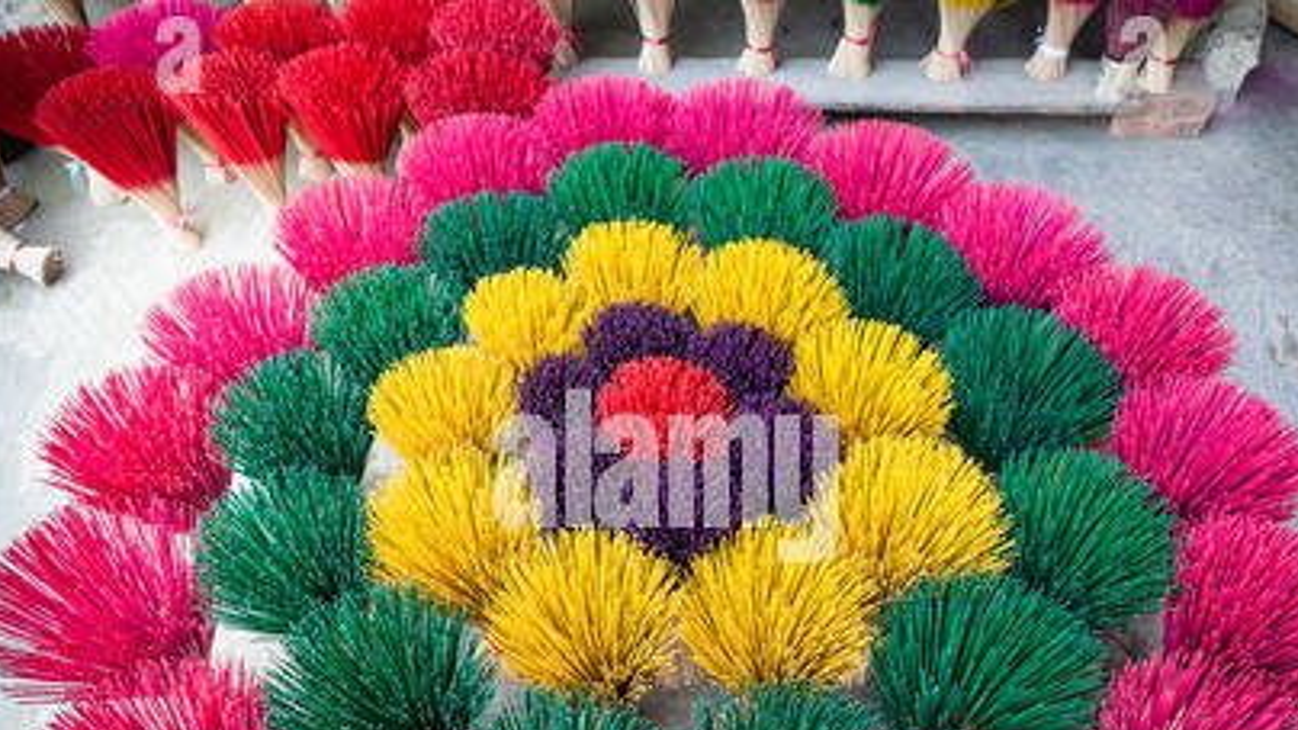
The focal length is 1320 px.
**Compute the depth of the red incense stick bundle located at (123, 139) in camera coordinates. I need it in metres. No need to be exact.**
Around 2.4 m.

